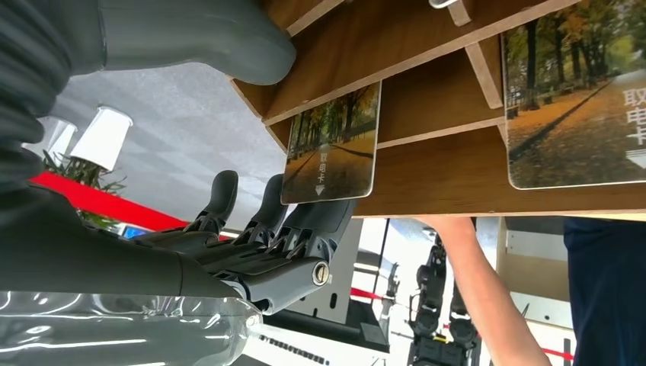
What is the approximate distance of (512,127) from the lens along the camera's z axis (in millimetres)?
73

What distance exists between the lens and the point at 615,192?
0.08 meters

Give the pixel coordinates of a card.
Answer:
(332, 144)
